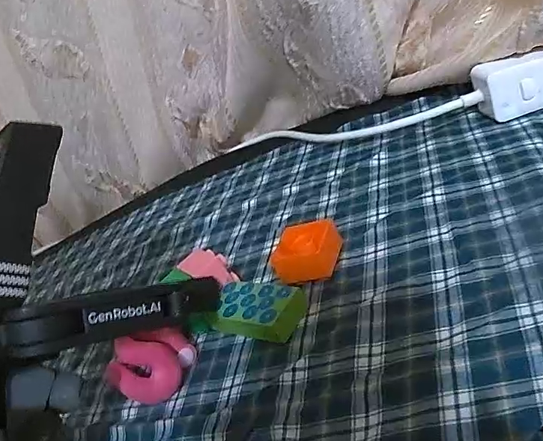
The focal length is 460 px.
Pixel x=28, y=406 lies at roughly 0.162 m from the camera.
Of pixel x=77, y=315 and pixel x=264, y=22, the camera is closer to pixel x=77, y=315.
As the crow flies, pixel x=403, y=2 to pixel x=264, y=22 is 0.121 m.
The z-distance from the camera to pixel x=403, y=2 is 0.367 m.
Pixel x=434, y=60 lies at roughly 0.392 m from the camera.
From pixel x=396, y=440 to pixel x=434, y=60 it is 0.347 m.
